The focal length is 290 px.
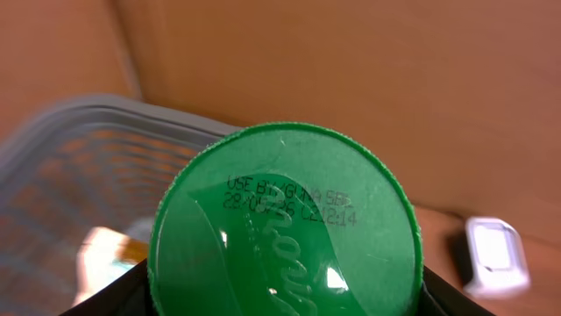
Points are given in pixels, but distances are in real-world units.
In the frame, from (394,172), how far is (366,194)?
1.847ft

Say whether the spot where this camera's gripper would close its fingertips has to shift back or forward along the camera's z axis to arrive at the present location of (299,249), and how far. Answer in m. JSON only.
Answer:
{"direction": "back", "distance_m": 0.028}

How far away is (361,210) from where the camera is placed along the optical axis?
71 millimetres

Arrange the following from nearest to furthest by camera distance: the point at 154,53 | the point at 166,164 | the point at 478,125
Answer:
the point at 166,164 < the point at 478,125 < the point at 154,53

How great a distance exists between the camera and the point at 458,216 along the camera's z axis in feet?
2.103

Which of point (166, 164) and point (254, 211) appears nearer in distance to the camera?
point (254, 211)

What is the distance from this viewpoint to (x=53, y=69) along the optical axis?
385mm

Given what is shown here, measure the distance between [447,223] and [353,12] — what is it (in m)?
0.501

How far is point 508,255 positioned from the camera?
0.516 meters

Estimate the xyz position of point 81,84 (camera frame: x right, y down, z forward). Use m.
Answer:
(-0.311, -0.115, 0.438)

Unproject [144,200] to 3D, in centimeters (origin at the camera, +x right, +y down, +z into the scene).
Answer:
(-22.0, 6.7, 45.4)

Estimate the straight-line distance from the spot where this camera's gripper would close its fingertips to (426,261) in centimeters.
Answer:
57.9

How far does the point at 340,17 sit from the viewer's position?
15.15 inches

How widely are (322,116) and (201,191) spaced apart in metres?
0.477

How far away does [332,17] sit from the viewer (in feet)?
1.272

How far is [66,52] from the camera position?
1.304ft

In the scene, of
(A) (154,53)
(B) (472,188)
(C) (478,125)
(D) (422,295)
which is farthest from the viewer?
(B) (472,188)

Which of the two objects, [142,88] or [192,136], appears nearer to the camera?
[192,136]

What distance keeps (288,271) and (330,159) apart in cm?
2.9

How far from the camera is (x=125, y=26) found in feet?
1.591

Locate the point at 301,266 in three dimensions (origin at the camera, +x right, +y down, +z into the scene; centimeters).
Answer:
(0.5, 2.5, 6.7)

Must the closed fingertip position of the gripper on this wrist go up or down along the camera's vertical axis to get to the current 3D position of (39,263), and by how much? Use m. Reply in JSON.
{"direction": "down", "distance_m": 0.092}

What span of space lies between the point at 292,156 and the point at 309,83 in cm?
43.0

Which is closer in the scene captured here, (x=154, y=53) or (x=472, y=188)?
(x=154, y=53)

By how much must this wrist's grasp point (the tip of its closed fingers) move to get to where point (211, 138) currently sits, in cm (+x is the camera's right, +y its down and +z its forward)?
(-7.7, -5.7, 22.4)

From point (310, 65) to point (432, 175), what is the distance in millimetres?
335

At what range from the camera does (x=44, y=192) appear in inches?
12.55
